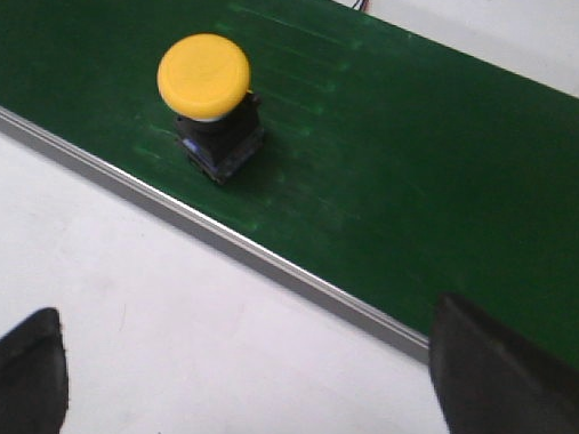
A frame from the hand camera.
Q1. The yellow round-capped push button — depth in inches? Round it.
A1. roughly 9 inches

Q2. The yellow round-capped push button: left or right of the hand?
A2. left

Q3. In the gripper's camera frame: up or down to point at the yellow round-capped push button?
A3. up

